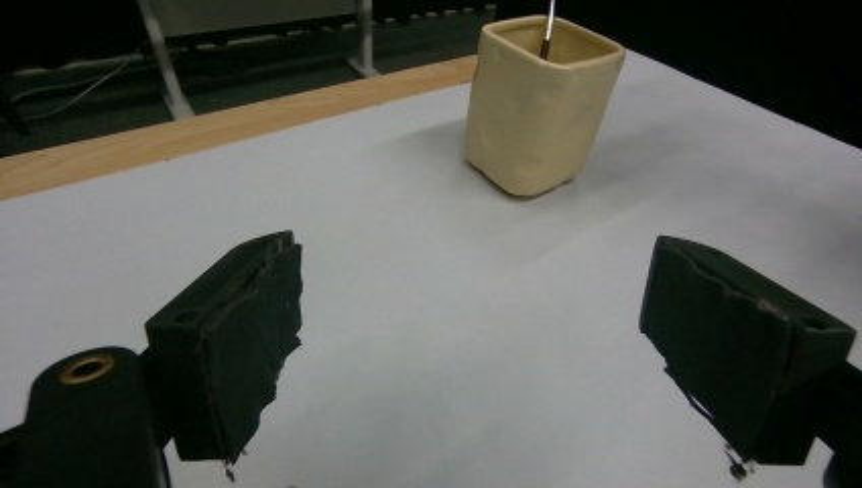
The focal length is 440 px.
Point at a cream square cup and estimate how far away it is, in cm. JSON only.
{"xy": [539, 96], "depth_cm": 28.9}
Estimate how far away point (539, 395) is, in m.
0.235
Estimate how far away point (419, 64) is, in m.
2.023
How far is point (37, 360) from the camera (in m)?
0.225
